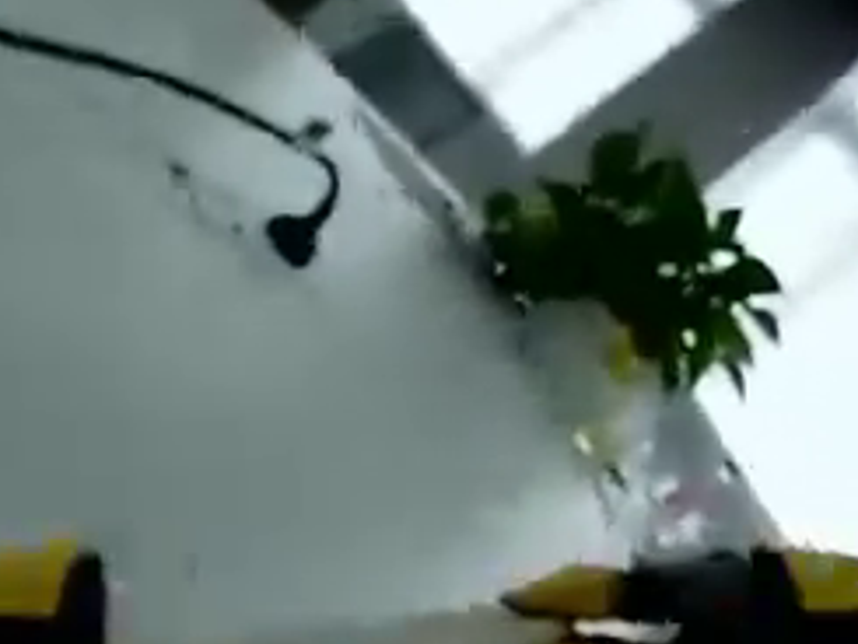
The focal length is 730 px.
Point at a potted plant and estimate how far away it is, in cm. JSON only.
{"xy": [628, 243], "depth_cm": 98.1}
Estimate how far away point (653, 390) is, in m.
0.99
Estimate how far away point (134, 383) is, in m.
0.23
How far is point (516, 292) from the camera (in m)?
1.22
